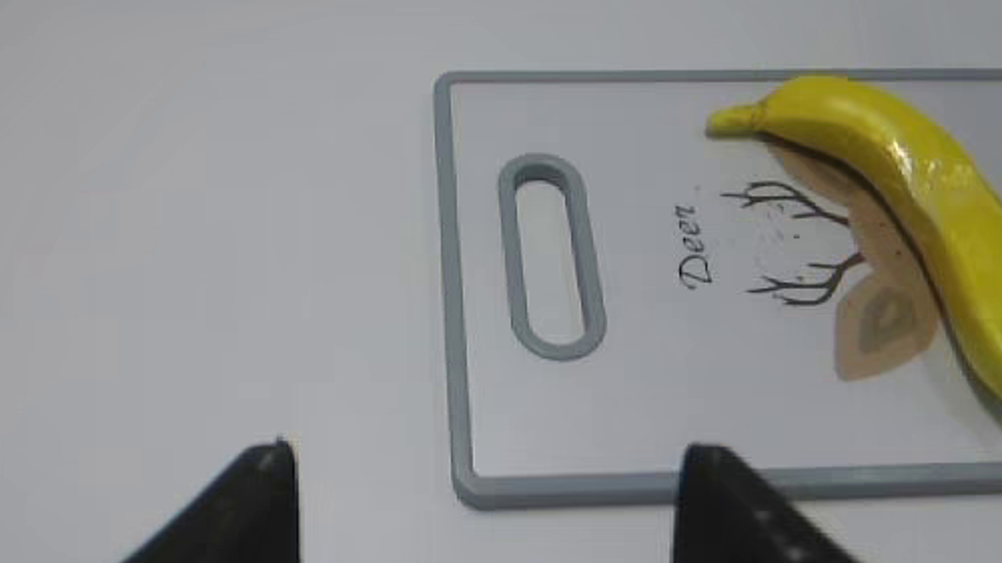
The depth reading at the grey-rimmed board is 38.9 cm.
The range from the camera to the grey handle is 46.9 cm.
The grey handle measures 4.0 cm across.
